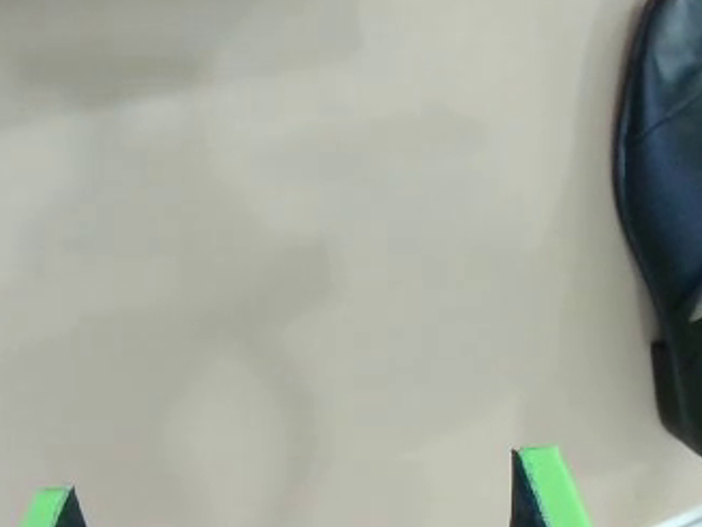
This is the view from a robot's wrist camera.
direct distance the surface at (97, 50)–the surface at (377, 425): 23.2 cm.
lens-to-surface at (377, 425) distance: 39.8 cm.
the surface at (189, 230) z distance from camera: 35.5 cm.
